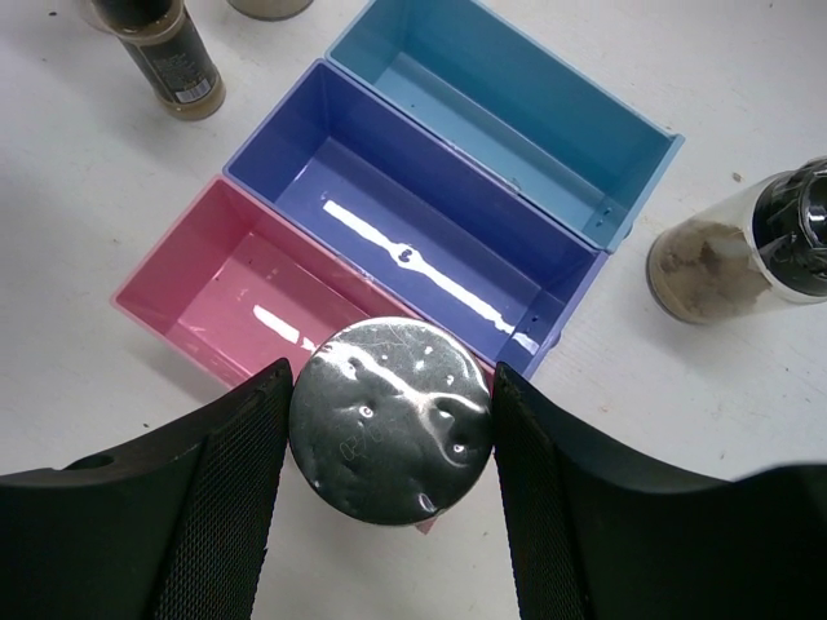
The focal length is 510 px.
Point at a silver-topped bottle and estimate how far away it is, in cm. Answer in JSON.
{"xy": [388, 433], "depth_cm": 13.0}
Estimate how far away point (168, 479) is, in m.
0.075
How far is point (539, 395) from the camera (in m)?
0.117
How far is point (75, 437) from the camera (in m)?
0.272
